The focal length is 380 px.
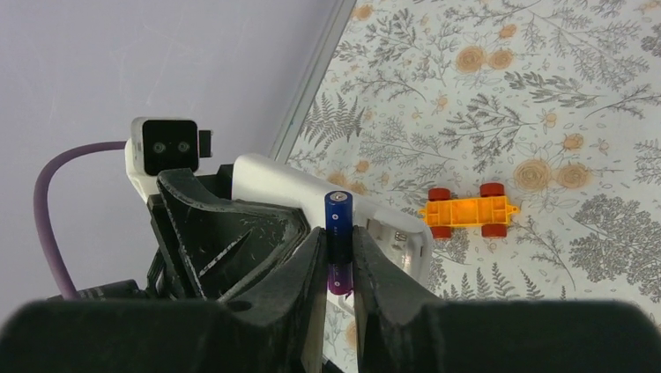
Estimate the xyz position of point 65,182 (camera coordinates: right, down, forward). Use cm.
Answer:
(-36.5, -0.5, 53.2)

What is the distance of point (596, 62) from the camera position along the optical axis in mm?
418

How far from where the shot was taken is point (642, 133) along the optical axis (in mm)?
378

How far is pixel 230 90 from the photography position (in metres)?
0.659

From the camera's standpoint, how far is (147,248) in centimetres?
65.6

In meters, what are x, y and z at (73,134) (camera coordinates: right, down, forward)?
(-0.345, -0.070, 0.518)

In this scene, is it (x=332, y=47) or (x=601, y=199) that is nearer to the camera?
(x=601, y=199)

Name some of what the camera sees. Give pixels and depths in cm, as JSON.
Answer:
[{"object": "remote", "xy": [295, 187], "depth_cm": 19.0}, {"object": "blue-purple battery", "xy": [338, 232], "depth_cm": 13.7}]

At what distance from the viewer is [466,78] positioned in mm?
506

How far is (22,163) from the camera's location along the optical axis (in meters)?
0.490

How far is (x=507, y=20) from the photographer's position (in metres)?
0.490

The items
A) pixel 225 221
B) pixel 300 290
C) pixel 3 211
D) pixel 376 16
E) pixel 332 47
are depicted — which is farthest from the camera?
pixel 332 47

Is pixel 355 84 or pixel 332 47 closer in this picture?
pixel 355 84

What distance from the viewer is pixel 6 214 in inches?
19.57

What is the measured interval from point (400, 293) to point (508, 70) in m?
0.477

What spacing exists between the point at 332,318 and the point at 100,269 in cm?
37.8

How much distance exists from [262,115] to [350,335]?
0.424m

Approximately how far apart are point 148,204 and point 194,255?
0.057 meters
